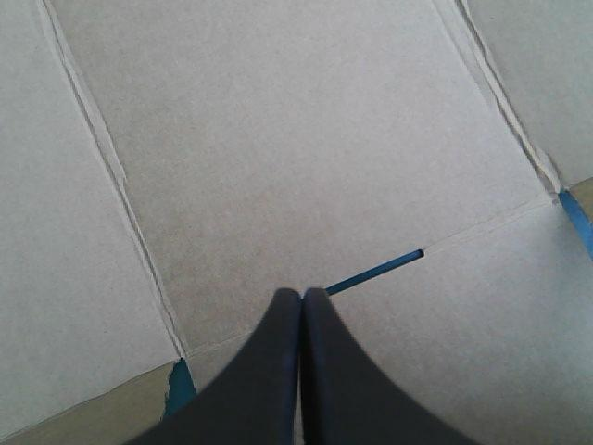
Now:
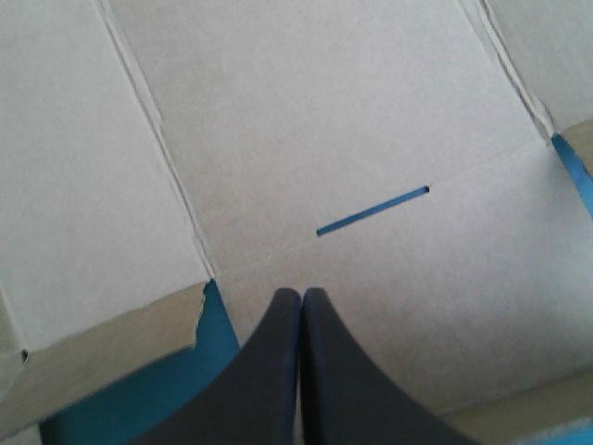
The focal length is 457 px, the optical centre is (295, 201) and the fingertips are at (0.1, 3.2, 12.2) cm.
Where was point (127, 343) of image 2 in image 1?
out of view
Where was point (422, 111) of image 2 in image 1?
[413, 164]
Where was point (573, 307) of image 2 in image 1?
[588, 391]
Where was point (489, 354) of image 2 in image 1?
out of view
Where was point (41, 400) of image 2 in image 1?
out of view
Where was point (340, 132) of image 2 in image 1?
[323, 187]
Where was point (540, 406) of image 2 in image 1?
out of view
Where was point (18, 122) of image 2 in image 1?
out of view
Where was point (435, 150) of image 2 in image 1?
[428, 208]
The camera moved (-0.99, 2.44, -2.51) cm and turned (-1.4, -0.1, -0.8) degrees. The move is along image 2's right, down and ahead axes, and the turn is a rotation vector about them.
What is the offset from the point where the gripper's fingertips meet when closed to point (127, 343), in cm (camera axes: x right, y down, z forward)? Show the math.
Match in image 1: out of view, so can't triangulate
Depth ≈ 20.6 cm
Right of the camera = (x - centre x) * depth / focal length = (127 - 295) * 20.6 / 457 = -7.6 cm
Down from the camera = (y - centre y) * depth / focal length = (343 - 201) * 20.6 / 457 = 6.4 cm
From the fingertips = (right, down, depth) - fingertips = (-7.6, 6.4, 20.6) - (0.1, 3.2, 12.2) = (-7.7, 3.2, 8.4) cm
Would closing now pinch that exact spot? no
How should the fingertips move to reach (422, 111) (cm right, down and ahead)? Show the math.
Match in image 1: (413, 164)
Lens distortion: small
Corrected for the turn = (413, 164) rotated by (1.4, 0.1, 0.8) degrees = (415, 154)
Disparity in y = 154 - 111 = 43 px
Pixels from centre = 154 - 201 = -47 px
Depth = (focal length * move down - pixels from centre * move ahead) / disparity = (457 * 2.44 - (-47) * (-2.51)) / 43 = (1115.08 - 117.97) / 43 = 997.11 / 43 = 23.2 cm
Right of the camera = (x - centre x) * depth / focal length = (422 - 295) * 23.2 / 457 = 6.4 cm
Down from the camera = (y - centre y) * depth / focal length = (111 - 201) * 23.2 / 457 = -4.6 cm
From the fingertips = (right, down, depth) - fingertips = (6.4, -4.6, 23.2) - (0.1, 3.2, 12.2) = (6.3, -7.8, 11.0) cm
Would closing now pinch that exact spot? no
